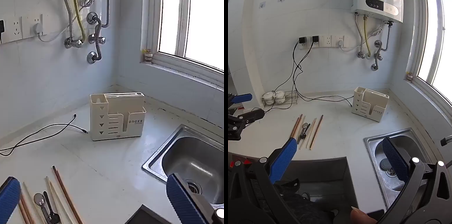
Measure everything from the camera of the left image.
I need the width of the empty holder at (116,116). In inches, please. 8.4
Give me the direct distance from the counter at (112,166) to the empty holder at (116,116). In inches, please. 7.2
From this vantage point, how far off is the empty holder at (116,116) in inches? 25.9
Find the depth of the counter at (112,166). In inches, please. 23.9
